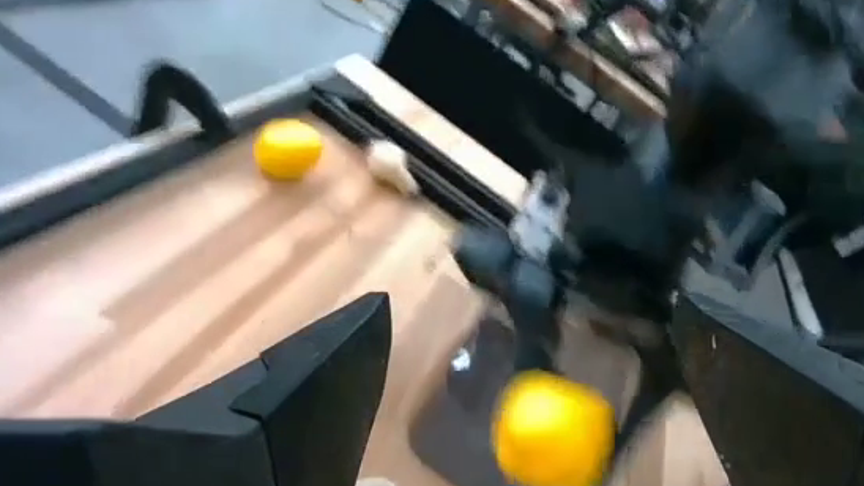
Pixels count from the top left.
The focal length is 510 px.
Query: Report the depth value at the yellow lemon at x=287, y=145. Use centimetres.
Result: 48.2
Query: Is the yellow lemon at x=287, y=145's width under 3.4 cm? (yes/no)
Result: no
